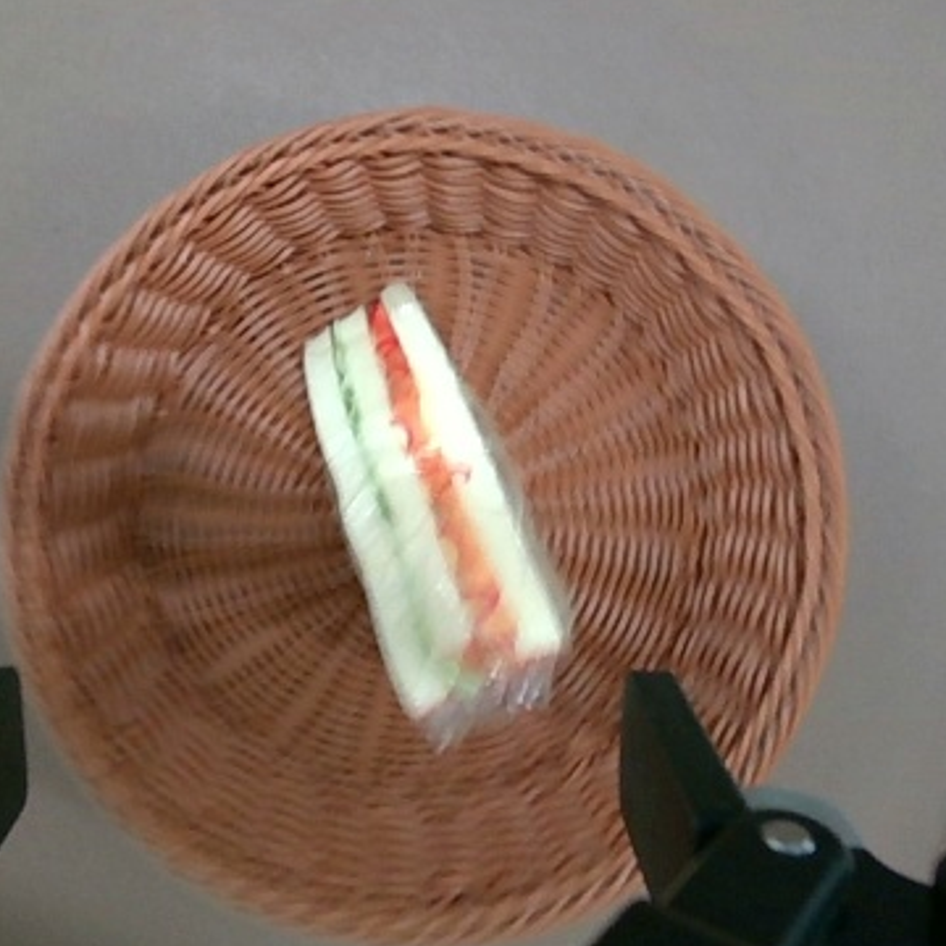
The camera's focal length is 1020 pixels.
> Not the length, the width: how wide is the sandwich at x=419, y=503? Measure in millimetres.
53 millimetres
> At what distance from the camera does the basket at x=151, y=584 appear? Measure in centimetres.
39.4 centimetres
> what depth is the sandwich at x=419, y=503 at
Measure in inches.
12.2 inches
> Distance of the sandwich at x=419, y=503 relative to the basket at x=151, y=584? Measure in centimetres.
13.9 centimetres
